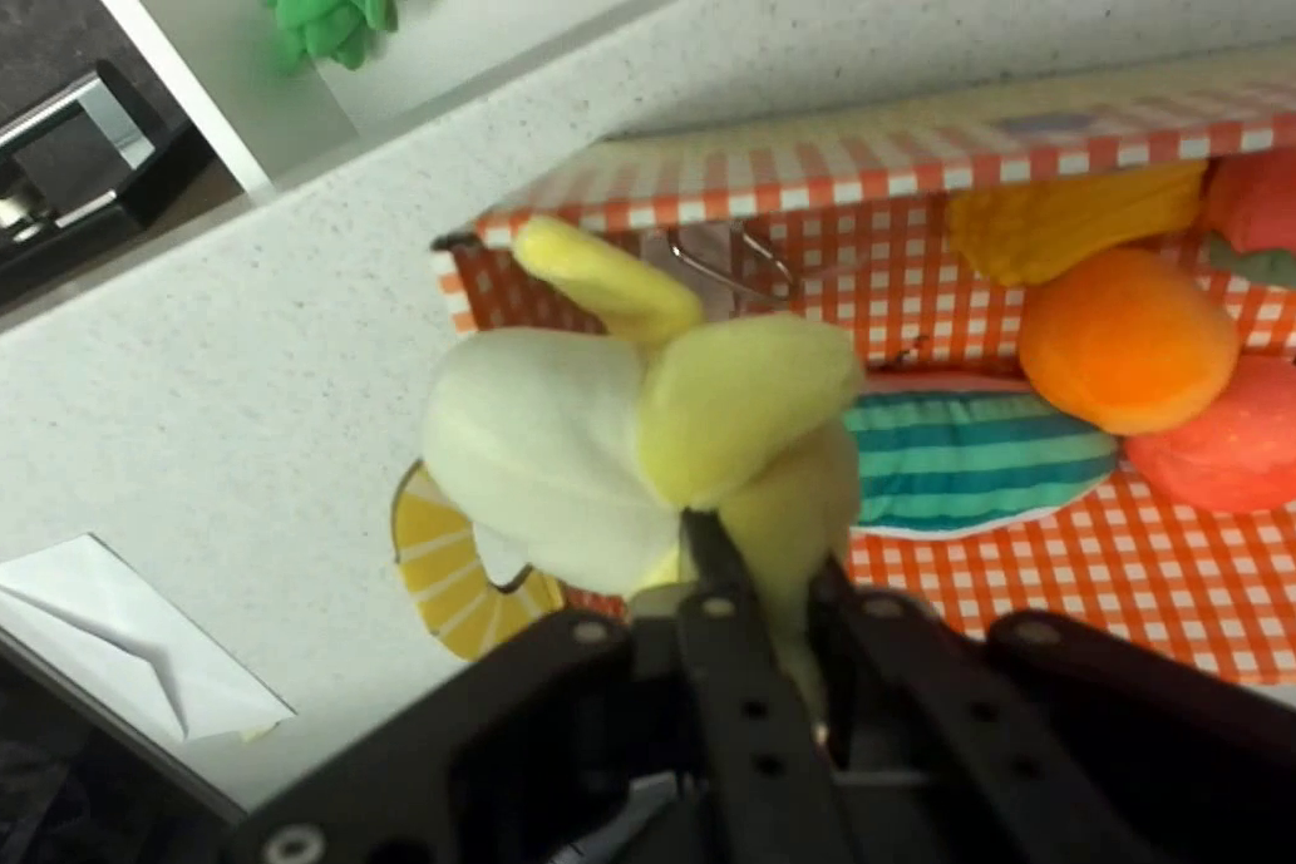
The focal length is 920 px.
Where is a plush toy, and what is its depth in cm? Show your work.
Location: (1128, 336)
Edges: (1086, 261), (1170, 426)
Apparent size = √((1170 − 1086)² + (426 − 261)²) = 185 px
Physical size ≈ 5.3 cm
Depth = focal length × physical size / apparent size = 920 × 5.3 / 185 = 26.4 cm
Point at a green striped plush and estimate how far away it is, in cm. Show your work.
Location: (977, 459)
Edges: (978, 391), (983, 529)
Apparent size = √((983 − 978)² + (529 − 391)²) = 138 px
Physical size ≈ 4.6 cm
Depth = focal length × physical size / apparent size = 920 × 4.6 / 138 = 30.7 cm
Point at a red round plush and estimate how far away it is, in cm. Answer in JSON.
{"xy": [1251, 455], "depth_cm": 27.7}
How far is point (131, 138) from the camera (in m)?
0.61
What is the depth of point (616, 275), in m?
0.18
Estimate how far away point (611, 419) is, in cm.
16.3
